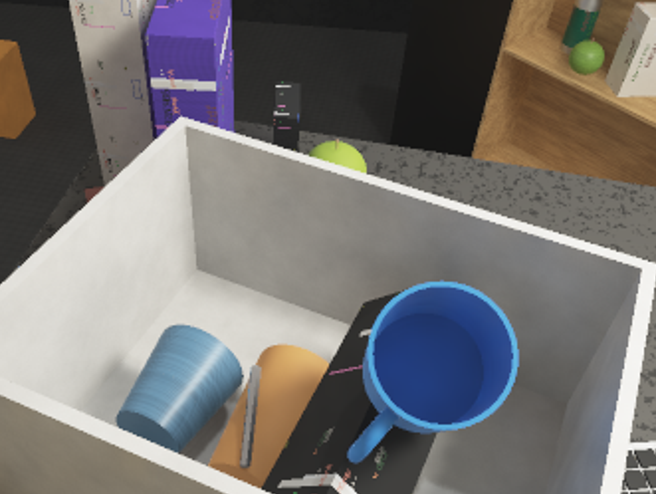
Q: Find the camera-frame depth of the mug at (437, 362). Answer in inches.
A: 18.8
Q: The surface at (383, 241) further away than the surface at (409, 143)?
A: no
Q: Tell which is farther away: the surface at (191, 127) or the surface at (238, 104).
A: surface at (238, 104)
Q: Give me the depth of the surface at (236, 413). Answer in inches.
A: 20.8
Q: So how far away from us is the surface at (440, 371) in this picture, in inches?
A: 18.8
